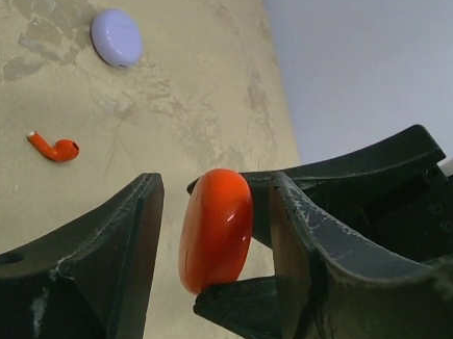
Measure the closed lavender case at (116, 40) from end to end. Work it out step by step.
Real size ≈ 4.7 cm
Endpoints: (116, 9), (116, 66)
Size in the image = 66 - 9 = 57 px
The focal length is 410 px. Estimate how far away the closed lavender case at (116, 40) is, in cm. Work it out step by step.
Distance from the camera = focal length * real size / size in the image = 410 * 4.7 / 57 = 33.8 cm
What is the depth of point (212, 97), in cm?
49.8
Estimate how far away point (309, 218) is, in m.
0.100
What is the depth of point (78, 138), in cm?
28.8
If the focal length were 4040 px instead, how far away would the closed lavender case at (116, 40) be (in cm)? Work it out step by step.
Distance from the camera = focal length * real size / size in the image = 4040 * 4.7 / 57 = 333.1 cm
